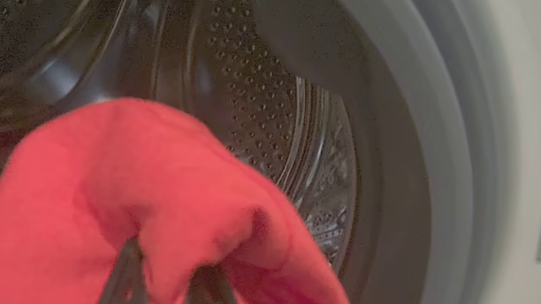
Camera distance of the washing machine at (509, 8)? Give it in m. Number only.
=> 0.156
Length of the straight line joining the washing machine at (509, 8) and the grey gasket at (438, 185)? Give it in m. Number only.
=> 0.060
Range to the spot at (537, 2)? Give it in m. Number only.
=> 0.158
